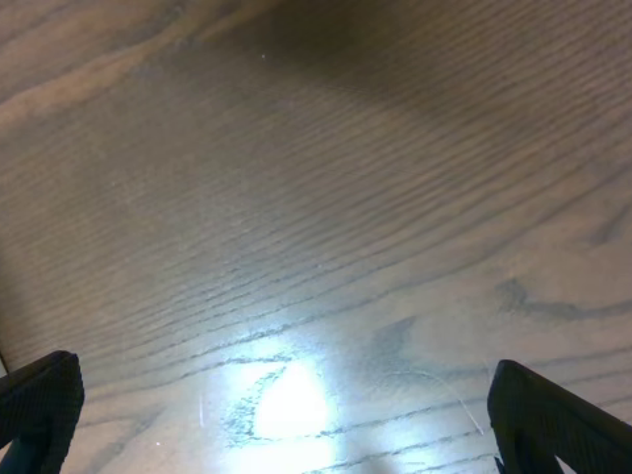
- camera distance: the spot at (296, 337) less than the spot at (0, 424)? Write 1 for yes and 0 for no.
= 0
- Please tell me the depth of the spot at (229, 224) as seen from the camera. Report lengths in cm. Number only.
= 23.4
- Distance of the spot at (203, 163) from the lens? Report lengths in cm. Number only.
= 22.9
- Are the camera and the spot at (545, 87) separated by more than 10 centimeters? Write 1 for yes and 0 for no.
= 1
- What depth does the camera see the spot at (552, 137) at? Report lengths in cm. Number only.
= 22.4
- What's the depth of the spot at (261, 370) in this frame? Report lengths in cm. Number only.
= 24.7
- distance the spot at (229, 224) and the spot at (203, 163)
Report lengths in cm. Number only.
= 3.6
- Kindly provide the distance between the spot at (261, 370) and the spot at (545, 87). Report lengths in cm. Number only.
= 21.2
